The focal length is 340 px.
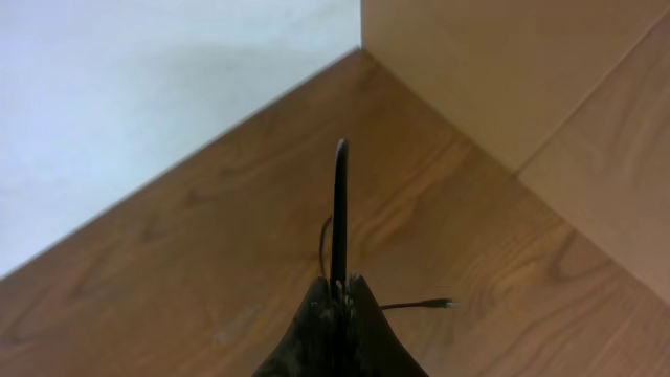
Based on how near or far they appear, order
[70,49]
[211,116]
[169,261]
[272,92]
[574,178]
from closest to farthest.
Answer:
[70,49]
[574,178]
[169,261]
[211,116]
[272,92]

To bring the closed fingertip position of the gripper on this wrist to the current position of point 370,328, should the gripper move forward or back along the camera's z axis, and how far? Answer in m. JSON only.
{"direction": "back", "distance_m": 0.027}

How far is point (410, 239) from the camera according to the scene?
548 mm

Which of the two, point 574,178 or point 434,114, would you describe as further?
point 434,114

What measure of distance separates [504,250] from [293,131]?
16.44 inches

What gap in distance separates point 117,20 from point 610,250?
2.448ft

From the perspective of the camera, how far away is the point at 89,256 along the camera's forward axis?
0.57 m

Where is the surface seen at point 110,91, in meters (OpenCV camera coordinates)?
(-0.302, -0.130, 0.459)

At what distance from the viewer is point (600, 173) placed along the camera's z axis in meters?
0.44

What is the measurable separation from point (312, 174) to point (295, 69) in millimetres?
214

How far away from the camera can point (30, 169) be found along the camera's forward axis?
0.47 m

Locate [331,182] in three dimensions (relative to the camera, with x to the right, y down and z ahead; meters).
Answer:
(-0.001, -0.008, 0.600)

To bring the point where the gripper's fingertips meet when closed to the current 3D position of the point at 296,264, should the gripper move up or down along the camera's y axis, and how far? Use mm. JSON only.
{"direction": "down", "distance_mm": 89}

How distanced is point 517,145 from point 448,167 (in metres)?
0.11

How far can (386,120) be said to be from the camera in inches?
25.44

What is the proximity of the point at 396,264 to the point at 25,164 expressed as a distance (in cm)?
54.2

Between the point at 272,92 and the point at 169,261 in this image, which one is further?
the point at 272,92

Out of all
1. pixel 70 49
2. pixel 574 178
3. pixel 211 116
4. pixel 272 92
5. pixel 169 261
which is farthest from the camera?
pixel 272 92

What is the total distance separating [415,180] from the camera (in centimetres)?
59.0

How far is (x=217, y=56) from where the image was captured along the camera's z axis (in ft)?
1.73

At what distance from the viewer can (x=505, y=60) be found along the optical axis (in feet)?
1.50

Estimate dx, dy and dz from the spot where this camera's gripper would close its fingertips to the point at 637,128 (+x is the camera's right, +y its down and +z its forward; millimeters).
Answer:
(339, -100, 279)

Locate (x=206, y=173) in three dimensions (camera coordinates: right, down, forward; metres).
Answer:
(-0.230, -0.025, 0.625)

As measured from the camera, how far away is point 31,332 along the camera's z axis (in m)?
0.53

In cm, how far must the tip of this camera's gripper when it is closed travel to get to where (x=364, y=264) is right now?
45.3

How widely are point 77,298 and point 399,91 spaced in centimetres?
67.1

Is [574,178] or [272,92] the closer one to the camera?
[574,178]
